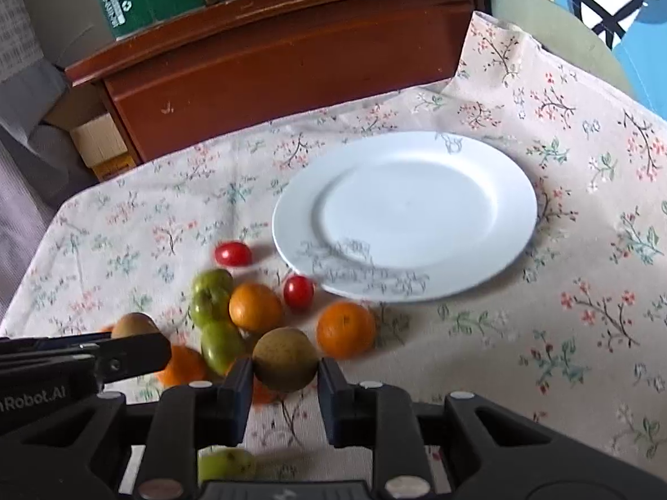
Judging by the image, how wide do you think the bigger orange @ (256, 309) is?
Around 3.3 centimeters.
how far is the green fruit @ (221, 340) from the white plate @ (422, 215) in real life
Around 17.5 centimeters.
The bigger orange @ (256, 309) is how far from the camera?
Around 25.8 centimeters.
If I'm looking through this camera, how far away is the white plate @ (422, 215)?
Around 30.6 centimeters.
